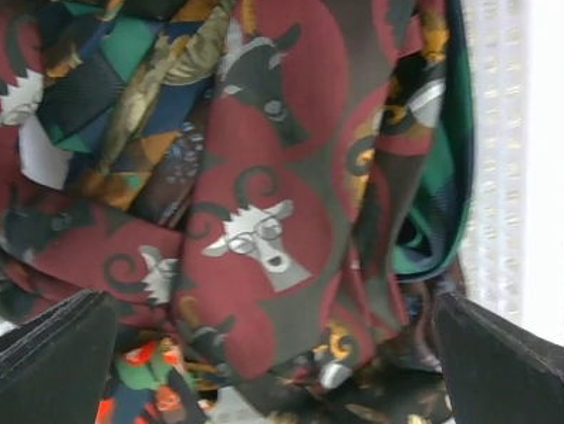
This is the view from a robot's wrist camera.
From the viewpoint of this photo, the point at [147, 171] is 0.25 meters away.
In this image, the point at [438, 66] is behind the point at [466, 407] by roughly 0.11 meters.
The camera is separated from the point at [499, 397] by 0.11 meters.
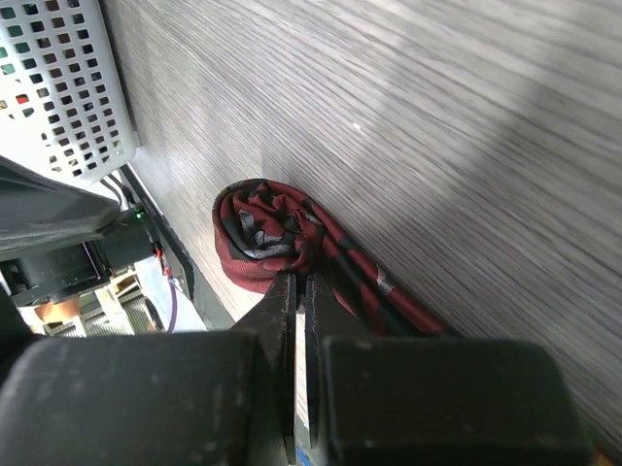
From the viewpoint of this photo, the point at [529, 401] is 0.03 meters away.
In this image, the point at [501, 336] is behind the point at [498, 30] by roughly 0.03 meters.
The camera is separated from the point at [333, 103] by 0.12 meters.
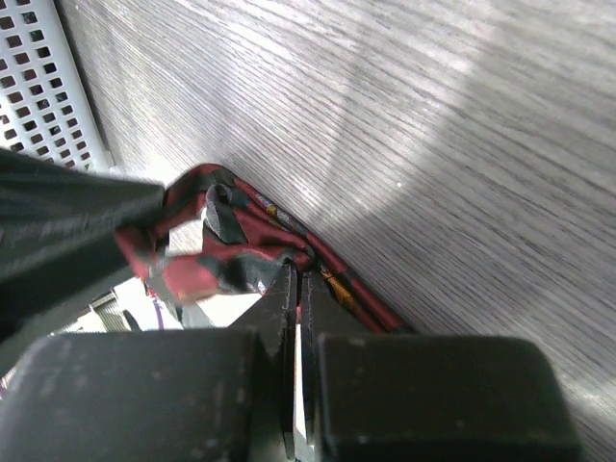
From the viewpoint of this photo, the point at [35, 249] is 0.13 meters away.
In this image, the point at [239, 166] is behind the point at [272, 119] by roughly 0.03 meters.
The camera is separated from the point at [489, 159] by 0.08 meters.
